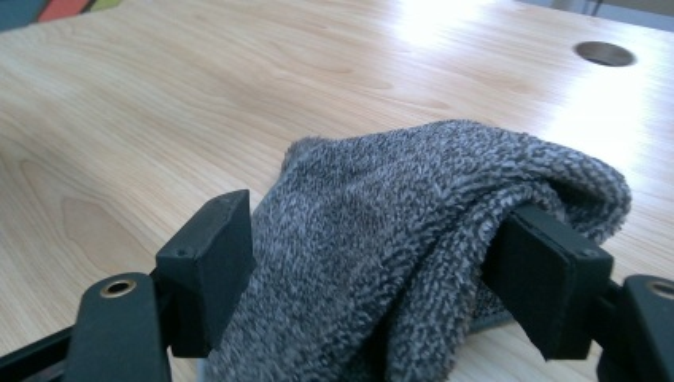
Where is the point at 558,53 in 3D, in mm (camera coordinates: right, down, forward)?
(208, -128, 320)

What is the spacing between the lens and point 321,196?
0.489 feet

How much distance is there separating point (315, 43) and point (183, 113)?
0.490 feet

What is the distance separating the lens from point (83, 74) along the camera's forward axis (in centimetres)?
31.2

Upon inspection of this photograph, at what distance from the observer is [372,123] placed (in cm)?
25.3

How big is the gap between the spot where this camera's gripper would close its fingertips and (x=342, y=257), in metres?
0.024

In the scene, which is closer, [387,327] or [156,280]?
[156,280]

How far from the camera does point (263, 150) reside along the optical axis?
0.776 feet

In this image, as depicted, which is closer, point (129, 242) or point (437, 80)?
point (129, 242)

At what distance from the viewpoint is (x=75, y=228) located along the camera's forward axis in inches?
7.70

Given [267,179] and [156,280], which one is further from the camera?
[267,179]

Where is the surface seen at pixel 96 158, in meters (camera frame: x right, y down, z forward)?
(-0.164, -0.022, 0.235)

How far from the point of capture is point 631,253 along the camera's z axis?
0.582ft

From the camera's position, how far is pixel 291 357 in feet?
0.338

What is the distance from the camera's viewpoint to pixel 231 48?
0.337 metres

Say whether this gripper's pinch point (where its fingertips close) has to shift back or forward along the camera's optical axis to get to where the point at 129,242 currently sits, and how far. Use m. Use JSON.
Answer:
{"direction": "forward", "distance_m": 0.076}

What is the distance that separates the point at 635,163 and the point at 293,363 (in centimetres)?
24.8

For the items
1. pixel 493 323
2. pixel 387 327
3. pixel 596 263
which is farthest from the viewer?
pixel 493 323

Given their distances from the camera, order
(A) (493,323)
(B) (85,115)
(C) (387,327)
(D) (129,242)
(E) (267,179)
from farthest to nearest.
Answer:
1. (B) (85,115)
2. (E) (267,179)
3. (D) (129,242)
4. (A) (493,323)
5. (C) (387,327)

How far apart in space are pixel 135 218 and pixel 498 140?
0.637 feet

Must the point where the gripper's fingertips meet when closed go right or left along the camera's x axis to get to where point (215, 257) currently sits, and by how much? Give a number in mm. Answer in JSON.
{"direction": "left", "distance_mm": 35}

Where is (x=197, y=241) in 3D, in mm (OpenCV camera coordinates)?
(-29, 10, 71)

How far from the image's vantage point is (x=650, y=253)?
0.581 ft

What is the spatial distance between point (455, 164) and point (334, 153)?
7.8cm

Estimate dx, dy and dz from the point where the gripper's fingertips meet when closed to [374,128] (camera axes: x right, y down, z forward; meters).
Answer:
(0.019, -0.052, 0.137)

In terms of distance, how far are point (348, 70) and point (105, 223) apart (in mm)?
219

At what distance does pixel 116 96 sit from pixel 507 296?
320mm
